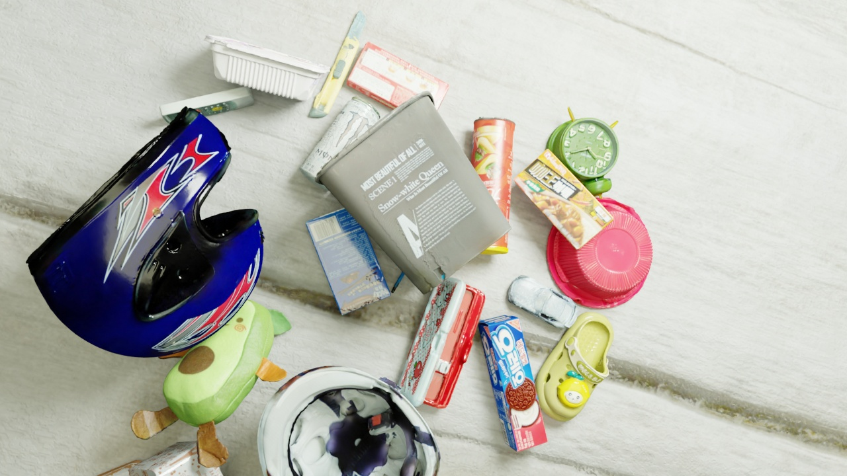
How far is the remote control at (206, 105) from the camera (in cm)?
92.6
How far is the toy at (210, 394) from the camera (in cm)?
86.1
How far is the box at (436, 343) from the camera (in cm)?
93.8
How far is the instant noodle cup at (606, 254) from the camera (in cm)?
101.2
